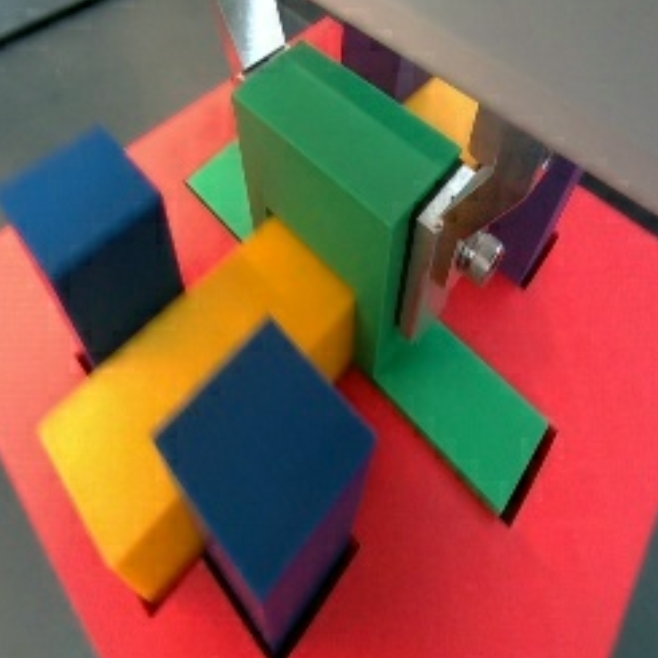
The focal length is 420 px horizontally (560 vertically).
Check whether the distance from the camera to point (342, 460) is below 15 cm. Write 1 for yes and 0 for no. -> 1
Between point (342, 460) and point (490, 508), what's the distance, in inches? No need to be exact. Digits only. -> 3
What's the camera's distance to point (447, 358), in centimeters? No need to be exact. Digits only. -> 14
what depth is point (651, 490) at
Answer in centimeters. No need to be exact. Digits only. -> 13
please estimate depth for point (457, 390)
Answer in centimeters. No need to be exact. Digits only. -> 14
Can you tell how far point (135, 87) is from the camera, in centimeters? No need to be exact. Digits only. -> 30
